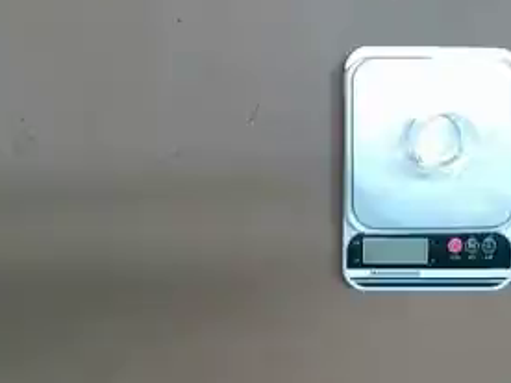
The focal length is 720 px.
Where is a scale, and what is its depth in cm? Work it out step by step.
Location: (428, 250)
Endpoints: (430, 286), (433, 48)
Size in pixels = √((433 − 430)² + (286 − 48)²) = 238 px
Actual size ≈ 19.9 cm
Depth = focal length × actual size ÷ size in pixels = 720 × 19.9 ÷ 238 = 60.2 cm
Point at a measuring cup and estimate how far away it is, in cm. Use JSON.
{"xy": [437, 141], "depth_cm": 57.9}
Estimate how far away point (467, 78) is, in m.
0.579
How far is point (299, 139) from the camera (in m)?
0.607
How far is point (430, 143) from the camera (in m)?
0.578
